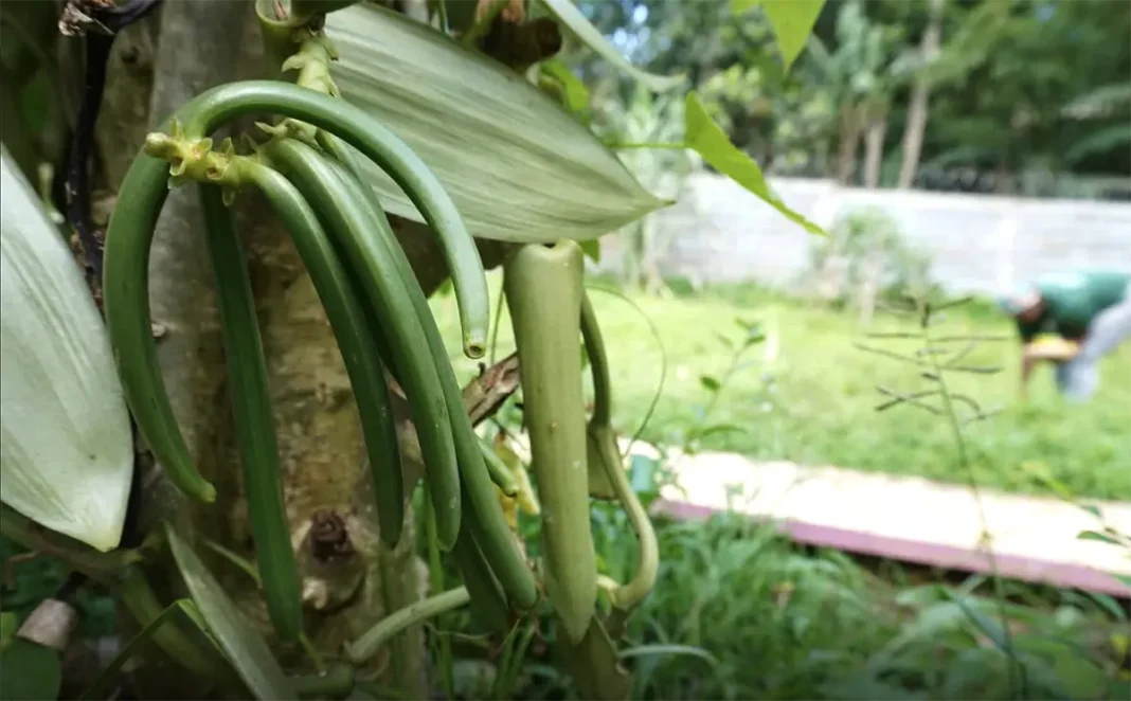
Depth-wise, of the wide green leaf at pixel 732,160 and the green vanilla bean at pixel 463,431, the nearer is the green vanilla bean.
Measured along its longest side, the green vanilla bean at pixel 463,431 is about 6 inches.
